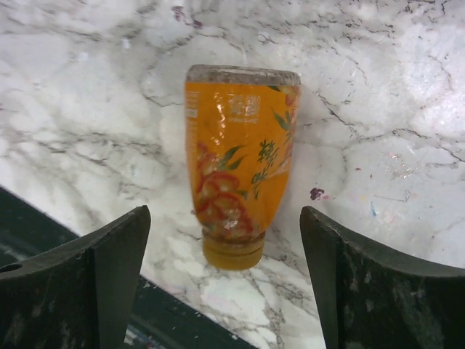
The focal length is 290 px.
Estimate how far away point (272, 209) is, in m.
0.163
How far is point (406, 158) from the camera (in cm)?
16.8
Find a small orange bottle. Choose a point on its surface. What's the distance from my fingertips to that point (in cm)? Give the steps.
Where the fingertips would meet: pixel (223, 214), depth ~ 14.9 cm
Small orange bottle: pixel (241, 109), depth ~ 12.8 cm
Forward = object depth - fingertip depth = 12.8 - 14.9 = -2.1 cm
Right of the fingertips ~ 0.9 cm
Down from the fingertips ~ -5.0 cm
Straight-line distance = sqrt(forward**2 + right**2 + down**2) = sqrt((-2.1)**2 + 0.9**2 + (-5.0)**2) = 5.5 cm
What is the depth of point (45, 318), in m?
0.068
